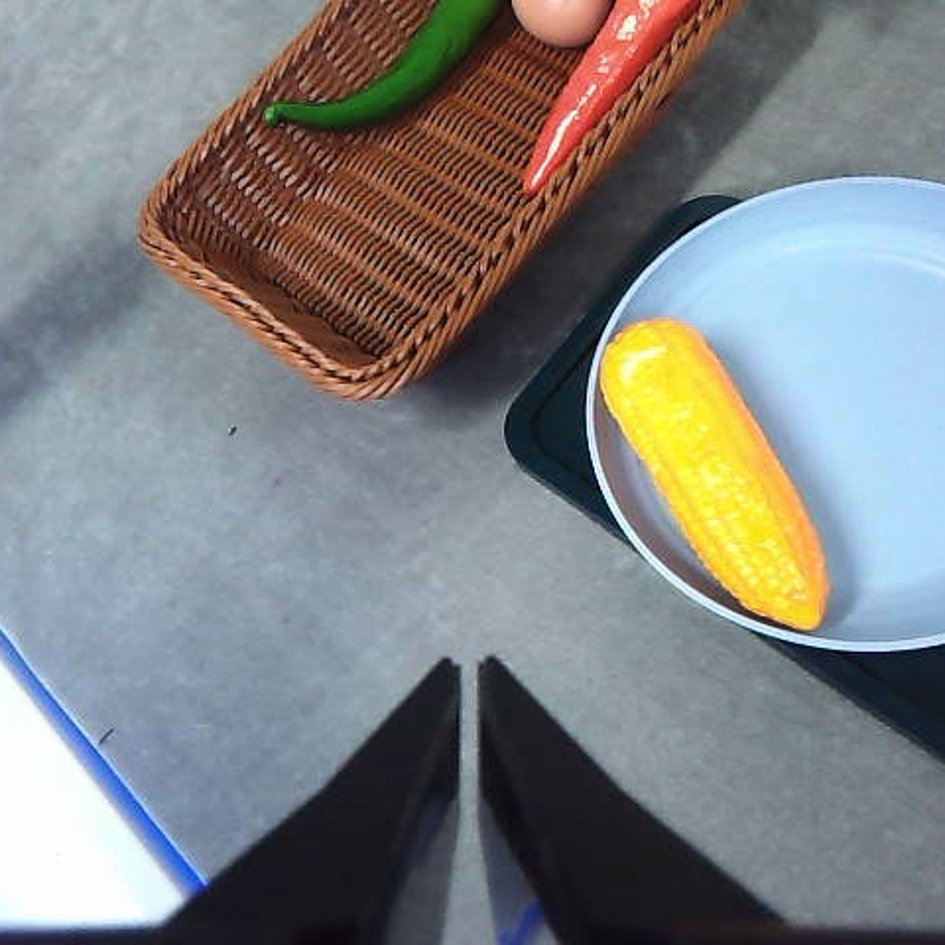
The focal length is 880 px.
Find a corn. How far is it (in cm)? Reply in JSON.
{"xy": [678, 408], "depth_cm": 33.5}
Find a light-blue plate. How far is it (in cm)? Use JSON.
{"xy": [888, 319], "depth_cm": 36.8}
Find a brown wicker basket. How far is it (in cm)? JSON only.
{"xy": [355, 247], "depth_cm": 46.7}
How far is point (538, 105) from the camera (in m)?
0.465
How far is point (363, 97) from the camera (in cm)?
46.9
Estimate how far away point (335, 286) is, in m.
0.461
